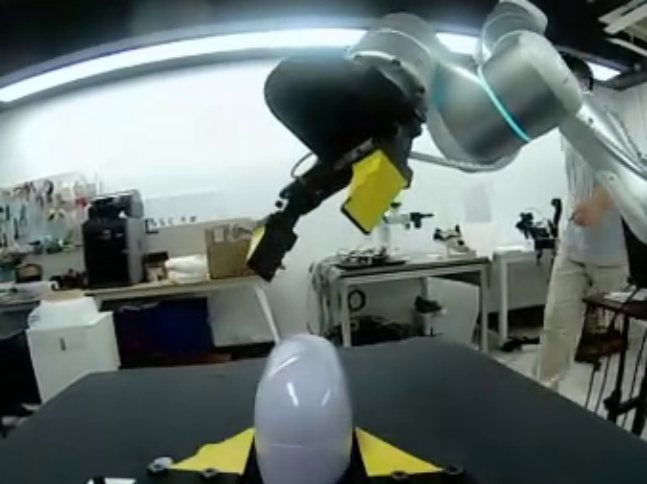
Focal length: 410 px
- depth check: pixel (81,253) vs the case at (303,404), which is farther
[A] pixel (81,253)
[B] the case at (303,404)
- A
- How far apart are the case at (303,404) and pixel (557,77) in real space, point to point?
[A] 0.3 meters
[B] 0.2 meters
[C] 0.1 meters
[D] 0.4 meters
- D
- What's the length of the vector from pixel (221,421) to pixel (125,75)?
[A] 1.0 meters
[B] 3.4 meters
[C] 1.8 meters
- B
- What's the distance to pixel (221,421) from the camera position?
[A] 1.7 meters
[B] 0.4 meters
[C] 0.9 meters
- B
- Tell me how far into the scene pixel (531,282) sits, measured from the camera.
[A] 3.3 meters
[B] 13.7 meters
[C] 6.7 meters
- A
